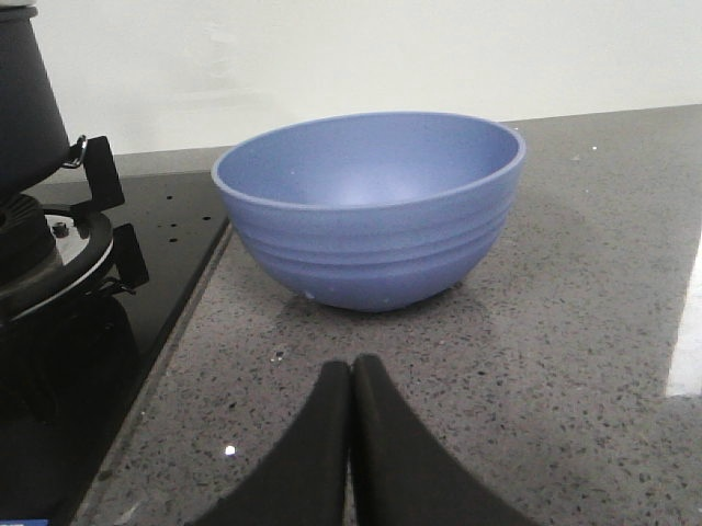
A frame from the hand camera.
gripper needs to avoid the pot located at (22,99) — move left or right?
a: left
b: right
b
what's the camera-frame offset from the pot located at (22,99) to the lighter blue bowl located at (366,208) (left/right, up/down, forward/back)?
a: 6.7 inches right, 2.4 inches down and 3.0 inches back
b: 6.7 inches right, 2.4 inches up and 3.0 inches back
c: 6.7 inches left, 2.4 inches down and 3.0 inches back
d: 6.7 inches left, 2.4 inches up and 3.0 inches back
a
